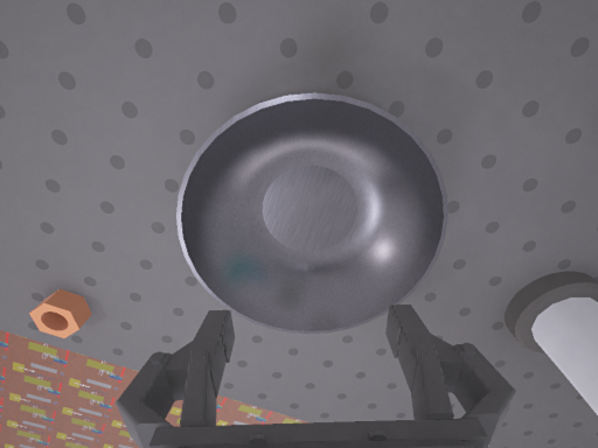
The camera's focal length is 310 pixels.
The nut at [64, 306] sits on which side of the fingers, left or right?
Left
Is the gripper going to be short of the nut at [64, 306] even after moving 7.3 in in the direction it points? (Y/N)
N
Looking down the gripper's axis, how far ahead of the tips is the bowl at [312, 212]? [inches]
4.8 in
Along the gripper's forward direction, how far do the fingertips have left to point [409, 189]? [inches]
4.0 in
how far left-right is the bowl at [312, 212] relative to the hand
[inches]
Right: 0.3 in
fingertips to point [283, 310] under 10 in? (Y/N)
Y
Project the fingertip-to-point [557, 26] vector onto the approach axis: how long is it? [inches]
4.8 in
